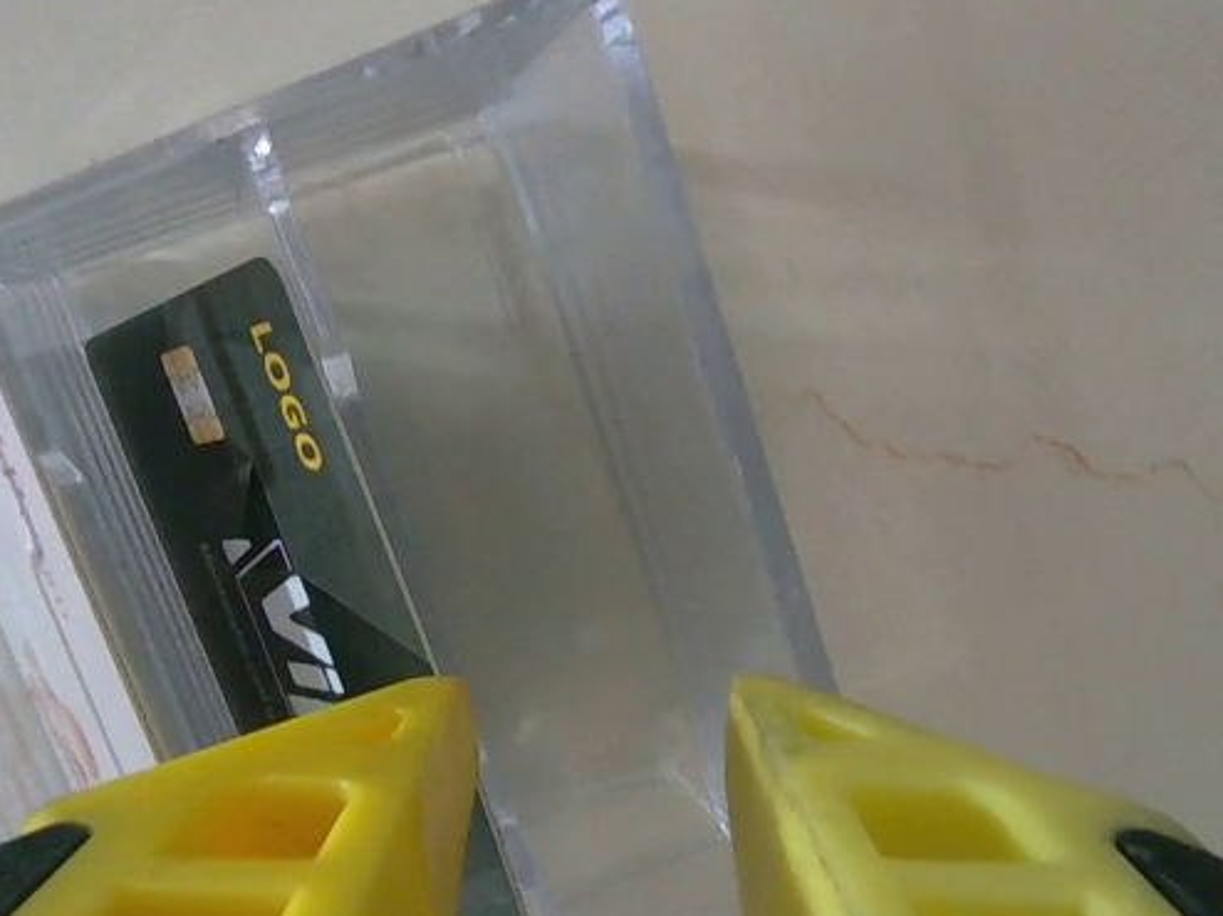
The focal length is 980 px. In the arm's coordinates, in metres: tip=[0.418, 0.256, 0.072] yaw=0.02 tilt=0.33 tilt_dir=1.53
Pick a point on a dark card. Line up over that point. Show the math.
Dark card: at (256, 501)
Going straight down, the gripper lands at: (588, 547)
Error right in the image ≈ -0.037 m
Error up in the image ≈ 0.019 m
Image right, in the arm's axes = (cos(yaw), sin(yaw)) = (cos(0.02), sin(0.02)) = (1.000, 0.020)
Image up, in the arm's axes = (-sin(yaw), cos(yaw)) = (-0.020, 1.000)
Move = error right × image right + error up × image up = -0.037 × (1.000, 0.020) + 0.019 × (-0.020, 1.000) = (-0.037, 0.018) m
Target = tip + move = (0.418, 0.256) + (-0.037, 0.018) = (0.381, 0.274) m
Length of the move = √((-0.037)² + 0.018²) = 0.041 m
Lined up already (within 0.02 m)? 0.041 ≥ 0.02, so no
